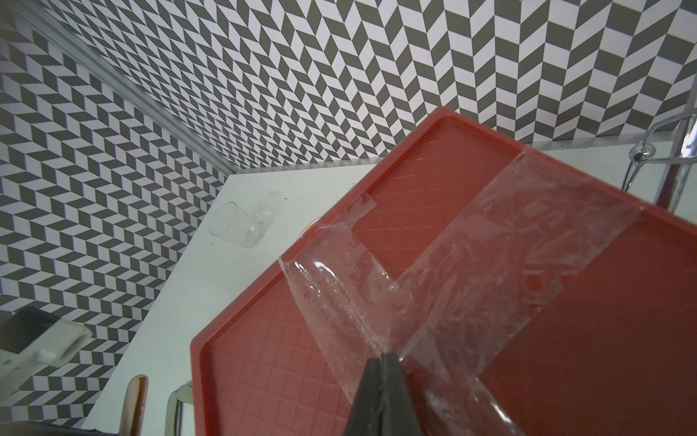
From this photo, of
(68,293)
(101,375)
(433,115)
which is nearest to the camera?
(433,115)

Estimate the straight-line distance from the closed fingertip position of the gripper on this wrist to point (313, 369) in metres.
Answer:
0.040

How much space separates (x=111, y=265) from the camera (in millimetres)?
621

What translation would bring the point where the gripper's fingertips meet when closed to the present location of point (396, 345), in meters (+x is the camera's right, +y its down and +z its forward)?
(0.014, -0.002, 0.009)

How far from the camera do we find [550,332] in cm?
9.3

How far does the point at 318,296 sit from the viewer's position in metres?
0.131

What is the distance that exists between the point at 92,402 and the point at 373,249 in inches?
36.11

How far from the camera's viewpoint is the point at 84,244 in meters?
0.574

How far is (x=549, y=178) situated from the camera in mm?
116

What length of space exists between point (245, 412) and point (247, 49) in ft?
1.594

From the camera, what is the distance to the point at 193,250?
708 millimetres

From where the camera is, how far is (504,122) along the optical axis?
369mm

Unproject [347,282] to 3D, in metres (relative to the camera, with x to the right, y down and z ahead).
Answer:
(-0.002, 0.029, 0.128)

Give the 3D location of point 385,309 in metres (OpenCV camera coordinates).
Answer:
(0.016, 0.038, 0.114)

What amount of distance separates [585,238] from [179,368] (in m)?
0.669

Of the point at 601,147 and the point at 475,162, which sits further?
the point at 601,147

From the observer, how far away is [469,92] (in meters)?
0.350

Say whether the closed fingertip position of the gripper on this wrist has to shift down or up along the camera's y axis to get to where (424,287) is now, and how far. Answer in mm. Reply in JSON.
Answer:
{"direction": "up", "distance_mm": 23}

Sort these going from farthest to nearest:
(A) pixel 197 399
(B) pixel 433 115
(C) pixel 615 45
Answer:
(C) pixel 615 45, (B) pixel 433 115, (A) pixel 197 399

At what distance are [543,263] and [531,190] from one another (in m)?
0.033

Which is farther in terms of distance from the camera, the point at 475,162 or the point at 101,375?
the point at 101,375

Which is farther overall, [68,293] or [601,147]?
[68,293]

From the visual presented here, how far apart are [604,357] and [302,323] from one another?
0.127 metres

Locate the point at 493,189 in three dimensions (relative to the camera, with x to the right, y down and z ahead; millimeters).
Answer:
(71, -16, 122)

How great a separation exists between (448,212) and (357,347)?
7.8cm

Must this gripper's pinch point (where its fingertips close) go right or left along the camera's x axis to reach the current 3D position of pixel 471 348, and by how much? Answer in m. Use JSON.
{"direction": "right", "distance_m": 0.043}

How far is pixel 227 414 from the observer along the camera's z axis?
13.4cm
